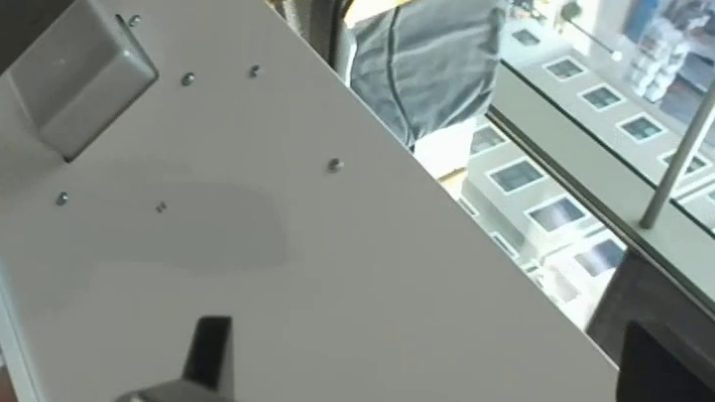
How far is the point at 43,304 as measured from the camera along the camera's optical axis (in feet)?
1.420

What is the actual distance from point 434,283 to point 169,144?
20.7 cm

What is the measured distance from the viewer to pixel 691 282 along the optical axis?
2908 mm

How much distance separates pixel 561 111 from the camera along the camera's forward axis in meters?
3.491

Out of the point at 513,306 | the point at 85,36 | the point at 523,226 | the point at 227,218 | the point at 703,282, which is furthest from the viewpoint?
the point at 523,226

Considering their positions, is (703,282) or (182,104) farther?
(703,282)

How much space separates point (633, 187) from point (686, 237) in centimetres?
29.6

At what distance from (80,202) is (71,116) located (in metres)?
0.059

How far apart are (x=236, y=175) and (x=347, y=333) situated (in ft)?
0.416

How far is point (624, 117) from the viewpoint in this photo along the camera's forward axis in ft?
11.087

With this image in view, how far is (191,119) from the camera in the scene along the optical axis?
0.457 metres

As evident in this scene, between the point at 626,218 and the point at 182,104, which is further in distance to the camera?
the point at 626,218

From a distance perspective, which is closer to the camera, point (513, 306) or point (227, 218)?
point (513, 306)

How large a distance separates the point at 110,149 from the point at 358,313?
227mm

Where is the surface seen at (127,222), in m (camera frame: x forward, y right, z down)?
(0.438, -0.142, 0.013)

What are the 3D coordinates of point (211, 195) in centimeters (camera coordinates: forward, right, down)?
(42.0, -8.6, -0.3)

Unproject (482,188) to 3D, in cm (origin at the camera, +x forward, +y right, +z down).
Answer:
(350.9, 58.1, -5.7)

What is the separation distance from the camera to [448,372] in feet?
1.035

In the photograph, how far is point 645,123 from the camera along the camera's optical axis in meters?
3.336

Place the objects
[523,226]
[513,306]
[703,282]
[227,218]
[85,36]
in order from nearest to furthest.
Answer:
[513,306]
[227,218]
[85,36]
[703,282]
[523,226]

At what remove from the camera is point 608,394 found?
0.943 ft

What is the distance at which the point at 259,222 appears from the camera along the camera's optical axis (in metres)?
0.397

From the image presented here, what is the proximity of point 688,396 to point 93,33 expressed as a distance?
456 mm
